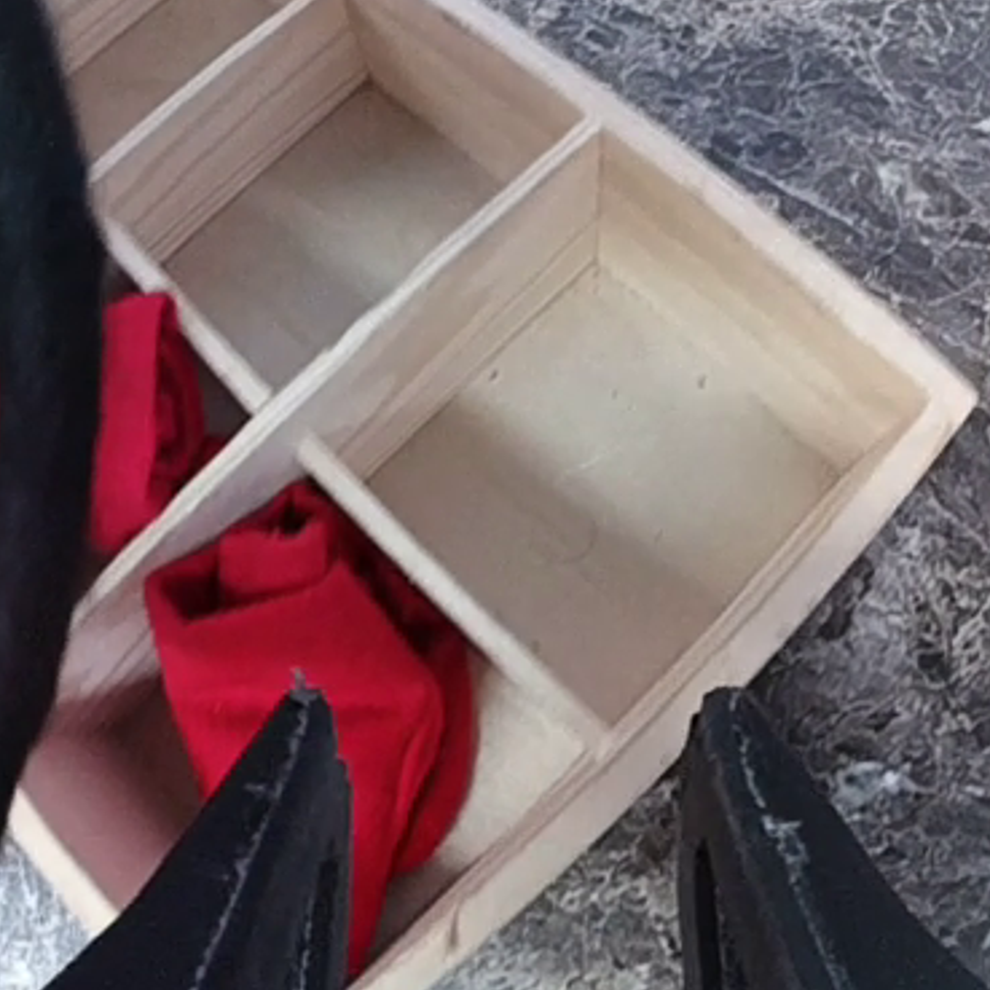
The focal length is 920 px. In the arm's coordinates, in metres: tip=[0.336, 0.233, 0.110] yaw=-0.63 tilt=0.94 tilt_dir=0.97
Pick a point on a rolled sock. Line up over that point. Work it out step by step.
Rolled sock: at (304, 637)
Going straight down, the gripper lands at: (534, 729)
Gap right in the image ≈ -0.035 m
Gap up in the image ≈ 0.014 m
Image right, in the arm's axes = (cos(yaw), sin(yaw)) = (cos(-0.63), sin(-0.63)) = (0.808, -0.589)
Image up, in the arm's axes = (-sin(yaw), cos(yaw)) = (0.589, 0.808)
Move = gap right × image right + gap up × image up = -0.035 × (0.808, -0.589) + 0.014 × (0.589, 0.808) = (-0.020, 0.032) m
Target = tip + move = (0.336, 0.233) + (-0.020, 0.032) = (0.316, 0.265) m
Length of the move = √((-0.020)² + 0.032²) = 0.038 m
Lined up before the move (within 0.02 m)? 0.038 ≥ 0.02, so no
